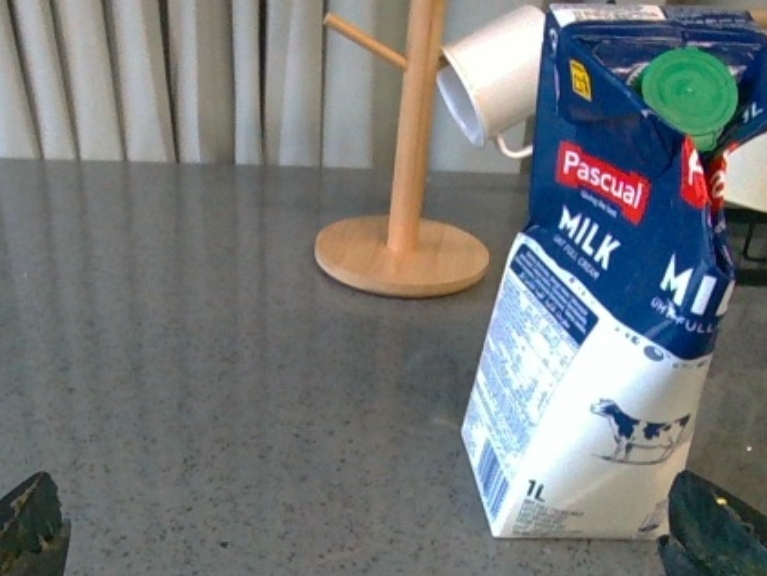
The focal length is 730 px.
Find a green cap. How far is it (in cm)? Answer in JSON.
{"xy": [689, 88], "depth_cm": 21.9}
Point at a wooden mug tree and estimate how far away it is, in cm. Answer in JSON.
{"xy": [406, 255], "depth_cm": 52.6}
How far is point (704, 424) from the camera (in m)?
0.377
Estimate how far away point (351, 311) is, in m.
0.475
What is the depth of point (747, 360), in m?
0.437
